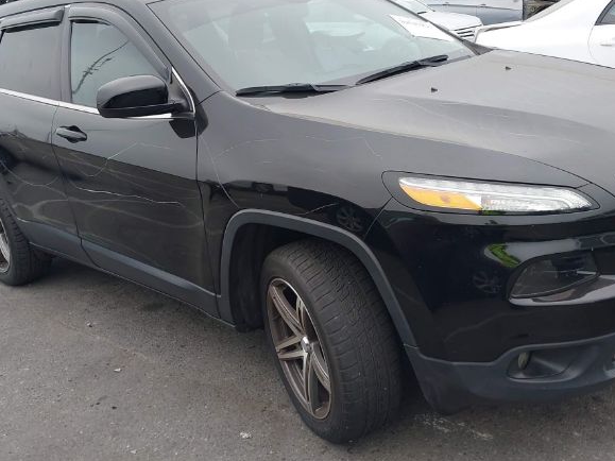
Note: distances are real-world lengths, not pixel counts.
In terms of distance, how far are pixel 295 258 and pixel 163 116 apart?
902 mm

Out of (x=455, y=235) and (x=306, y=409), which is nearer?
(x=455, y=235)

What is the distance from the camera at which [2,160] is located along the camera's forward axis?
170 inches

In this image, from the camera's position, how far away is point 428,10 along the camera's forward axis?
10.7 metres

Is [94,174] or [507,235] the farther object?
[94,174]

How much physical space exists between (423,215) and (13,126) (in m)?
2.74

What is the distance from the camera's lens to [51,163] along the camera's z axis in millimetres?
3784

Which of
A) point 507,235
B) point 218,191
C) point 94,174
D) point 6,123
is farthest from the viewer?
point 6,123

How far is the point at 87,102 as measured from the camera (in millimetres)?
3544

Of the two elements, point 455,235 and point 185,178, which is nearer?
point 455,235

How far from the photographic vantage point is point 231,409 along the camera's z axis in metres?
3.17

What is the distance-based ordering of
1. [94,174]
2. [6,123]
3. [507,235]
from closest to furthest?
[507,235], [94,174], [6,123]

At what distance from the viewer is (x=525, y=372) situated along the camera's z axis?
7.53 ft

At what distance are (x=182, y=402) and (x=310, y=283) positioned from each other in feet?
3.54

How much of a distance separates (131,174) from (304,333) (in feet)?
3.52

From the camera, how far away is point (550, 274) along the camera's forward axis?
2154 mm

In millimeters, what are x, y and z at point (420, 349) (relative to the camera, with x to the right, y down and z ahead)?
(357, 379, 2364)

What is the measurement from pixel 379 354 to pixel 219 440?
2.78ft

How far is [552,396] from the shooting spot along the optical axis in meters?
2.28

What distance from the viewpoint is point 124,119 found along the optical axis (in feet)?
10.7

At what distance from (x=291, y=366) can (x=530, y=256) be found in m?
1.18

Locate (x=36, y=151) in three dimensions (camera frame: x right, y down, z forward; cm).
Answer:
(-139, -41, 390)

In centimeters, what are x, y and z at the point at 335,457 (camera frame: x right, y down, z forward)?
(10, 84, 276)
